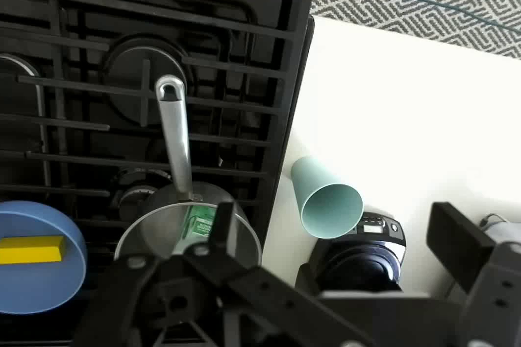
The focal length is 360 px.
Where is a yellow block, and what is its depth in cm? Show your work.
Position in the image: (30, 249)
Edge pixels: (28, 236), (29, 263)
Apparent size = sqrt((29 - 28)**2 + (263 - 236)**2) = 27 px
True size ~ 3.8 cm
Depth = focal length * true size / apparent size = 360 * 3.8 / 27 = 50.7 cm
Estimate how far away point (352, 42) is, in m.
0.503
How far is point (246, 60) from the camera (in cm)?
48.3
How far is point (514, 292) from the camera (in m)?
0.087
